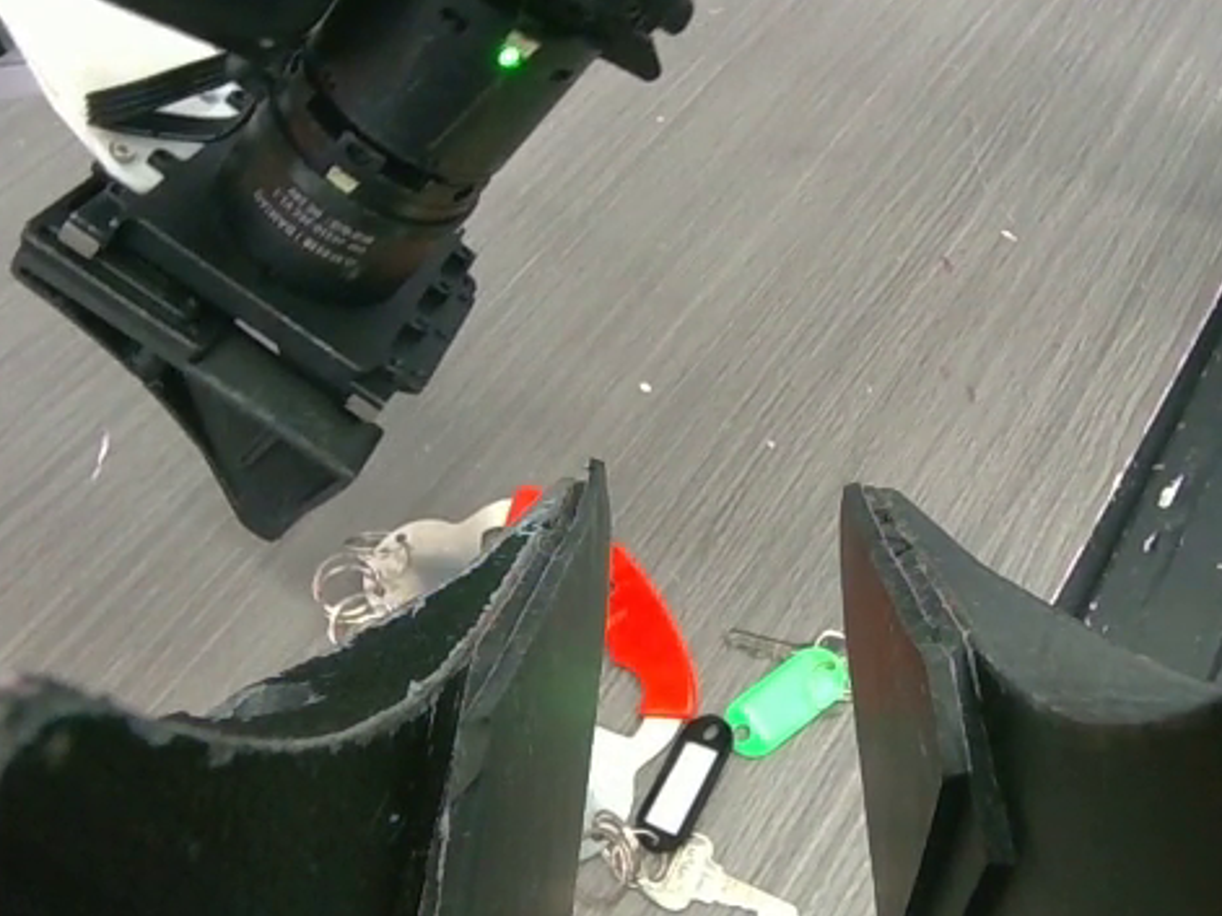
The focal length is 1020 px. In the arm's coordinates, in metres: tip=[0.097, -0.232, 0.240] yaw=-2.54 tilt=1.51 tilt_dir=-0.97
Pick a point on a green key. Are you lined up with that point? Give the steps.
Green key: at (805, 686)
Spot straight below the gripper: (780, 852)
Gap right in the image: about 0.010 m
Gap up in the image: about 0.054 m
Image right, in the arm's axes = (cos(yaw), sin(yaw)) = (cos(-2.54), sin(-2.54)) = (-0.824, -0.566)
Image up, in the arm's axes = (-sin(yaw), cos(yaw)) = (0.566, -0.824)
Move = gap right * image right + gap up * image up = 0.010 * (-0.824, -0.566) + 0.054 * (0.566, -0.824) = (0.022, -0.050) m
Target = tip + move = (0.097, -0.232) + (0.022, -0.050) = (0.119, -0.282) m
Length of the move = sqrt(0.022^2 + (-0.050)^2) = 0.055 m
Lined up (within 0.02 m)? 0.055 >= 0.02, so no
